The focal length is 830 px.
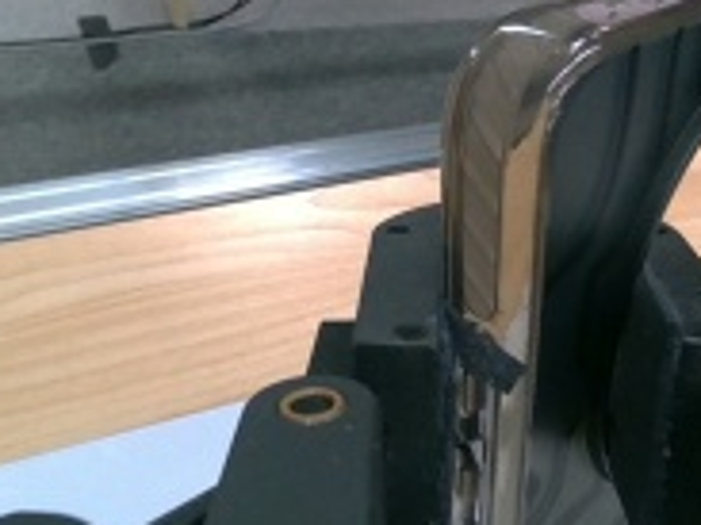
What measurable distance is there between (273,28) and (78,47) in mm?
339

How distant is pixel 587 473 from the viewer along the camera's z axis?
0.093 metres

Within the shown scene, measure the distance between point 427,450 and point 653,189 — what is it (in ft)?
0.116

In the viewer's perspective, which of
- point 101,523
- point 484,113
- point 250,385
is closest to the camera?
point 484,113

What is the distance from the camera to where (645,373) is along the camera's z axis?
83 mm

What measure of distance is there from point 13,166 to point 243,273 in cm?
104.1

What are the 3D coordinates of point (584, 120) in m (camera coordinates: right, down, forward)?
(0.021, -0.013, 0.073)

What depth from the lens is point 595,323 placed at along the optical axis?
85 mm

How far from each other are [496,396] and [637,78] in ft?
0.111

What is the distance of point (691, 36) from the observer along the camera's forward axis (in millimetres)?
80

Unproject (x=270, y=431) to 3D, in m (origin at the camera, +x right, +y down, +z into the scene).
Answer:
(-0.007, 0.014, 0.072)

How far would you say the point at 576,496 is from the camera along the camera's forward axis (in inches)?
3.67

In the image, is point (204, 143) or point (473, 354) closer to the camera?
point (473, 354)

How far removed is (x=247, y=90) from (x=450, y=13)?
481 mm

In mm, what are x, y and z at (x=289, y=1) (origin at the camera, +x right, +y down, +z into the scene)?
(-113, -498, 1605)

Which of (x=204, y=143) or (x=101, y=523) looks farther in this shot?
(x=204, y=143)

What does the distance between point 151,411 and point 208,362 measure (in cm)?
2.6

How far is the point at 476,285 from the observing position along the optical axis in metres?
0.080

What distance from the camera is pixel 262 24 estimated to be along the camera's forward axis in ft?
5.075

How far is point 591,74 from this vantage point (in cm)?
7.2

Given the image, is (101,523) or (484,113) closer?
(484,113)

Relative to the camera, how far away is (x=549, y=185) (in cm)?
7.3

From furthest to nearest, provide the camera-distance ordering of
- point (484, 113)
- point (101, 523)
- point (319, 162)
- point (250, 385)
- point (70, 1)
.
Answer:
point (70, 1)
point (319, 162)
point (250, 385)
point (101, 523)
point (484, 113)
